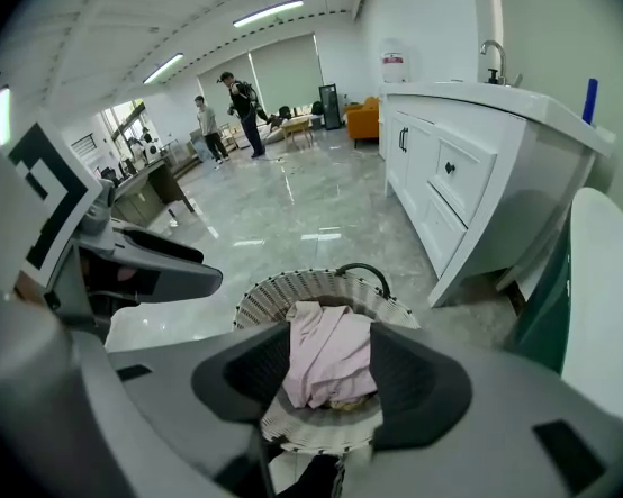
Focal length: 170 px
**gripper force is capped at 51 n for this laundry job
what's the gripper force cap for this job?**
51 n

**how far the cloth at (327, 355) from point (388, 177)
Measure in inches. Just the number.**
46.1

**Estimate the camera's range to the cloth at (327, 355). Measure in inches. Just the number.**
15.6

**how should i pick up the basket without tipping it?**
lift it evenly by its handles

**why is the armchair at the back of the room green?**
it's not green, the armchair back there is orange.

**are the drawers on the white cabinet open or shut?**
the drawers on the white cabinet are shut.

